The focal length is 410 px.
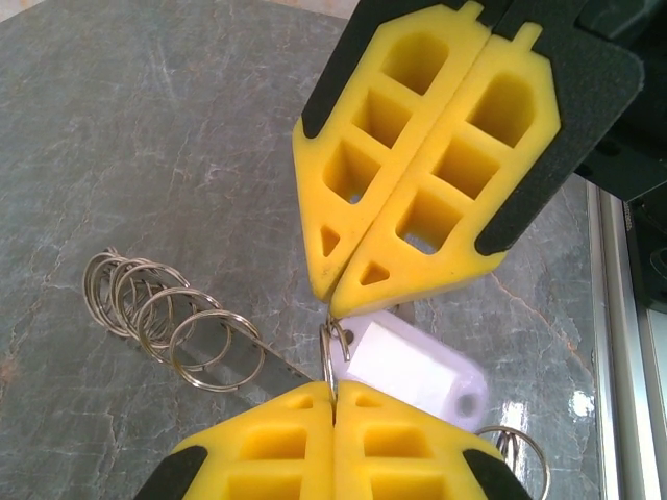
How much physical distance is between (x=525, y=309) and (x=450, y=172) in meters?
0.26

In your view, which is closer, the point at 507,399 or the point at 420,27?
the point at 420,27

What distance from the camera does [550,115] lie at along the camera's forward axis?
7.1cm

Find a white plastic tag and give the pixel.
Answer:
[417,370]

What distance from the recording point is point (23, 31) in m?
0.50

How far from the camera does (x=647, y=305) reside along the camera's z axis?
12.25 inches

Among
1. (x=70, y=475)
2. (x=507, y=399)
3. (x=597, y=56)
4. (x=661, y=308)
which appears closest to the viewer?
(x=597, y=56)

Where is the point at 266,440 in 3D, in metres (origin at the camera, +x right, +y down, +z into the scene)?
(-0.011, 0.034, 0.072)

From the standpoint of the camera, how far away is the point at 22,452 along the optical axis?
0.744 ft

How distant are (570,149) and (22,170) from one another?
426 mm

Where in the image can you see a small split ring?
(331,349)

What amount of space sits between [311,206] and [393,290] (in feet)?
0.08

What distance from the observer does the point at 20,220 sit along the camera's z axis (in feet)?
1.06

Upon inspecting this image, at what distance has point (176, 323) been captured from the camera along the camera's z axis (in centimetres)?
27.6

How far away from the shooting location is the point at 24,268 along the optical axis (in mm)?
297

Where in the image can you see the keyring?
[156,313]

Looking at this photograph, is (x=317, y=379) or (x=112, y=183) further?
(x=112, y=183)

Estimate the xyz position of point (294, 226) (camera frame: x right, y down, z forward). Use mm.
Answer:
(-28, -20, 338)

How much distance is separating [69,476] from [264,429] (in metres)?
0.22

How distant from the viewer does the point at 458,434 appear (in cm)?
6.8
